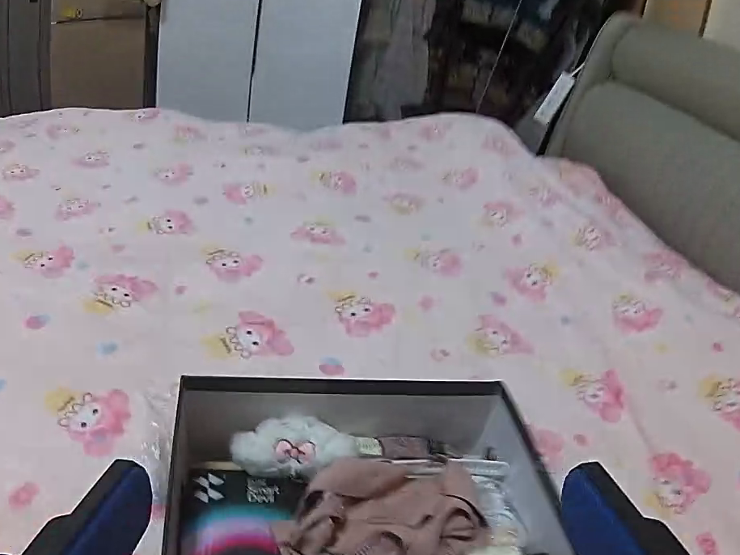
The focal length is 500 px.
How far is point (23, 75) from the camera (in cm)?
193.3
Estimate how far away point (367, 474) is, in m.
0.384
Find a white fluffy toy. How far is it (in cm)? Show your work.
Position in the image: (294, 446)
Opposite edges: (230, 446), (356, 446)
Apparent size = 356 - 230 = 126 px
Physical size ≈ 10.3 cm
Depth = focal length · physical size / apparent size = 500 · 10.3 / 126 = 40.9 cm
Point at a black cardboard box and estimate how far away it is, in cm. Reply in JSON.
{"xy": [474, 417], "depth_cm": 47.6}
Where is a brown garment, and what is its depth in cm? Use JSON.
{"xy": [365, 520], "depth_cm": 36.8}
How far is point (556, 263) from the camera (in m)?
0.777
